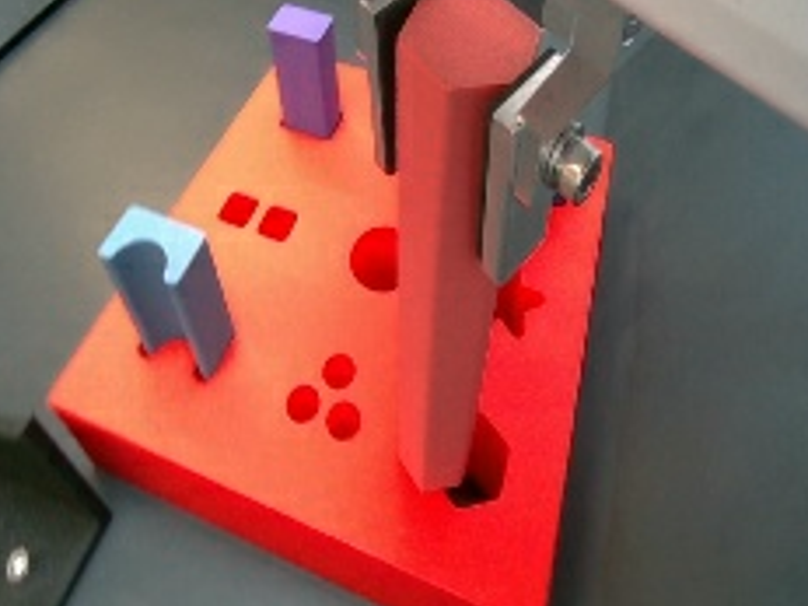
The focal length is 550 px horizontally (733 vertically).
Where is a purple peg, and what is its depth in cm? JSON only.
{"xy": [309, 71], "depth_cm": 31.1}
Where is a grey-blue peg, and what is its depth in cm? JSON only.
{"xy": [152, 288], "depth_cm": 24.2}
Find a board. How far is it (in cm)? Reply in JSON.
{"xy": [243, 415], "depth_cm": 24.4}
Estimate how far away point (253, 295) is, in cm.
27.7
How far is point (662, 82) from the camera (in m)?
0.394
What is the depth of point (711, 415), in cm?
22.9
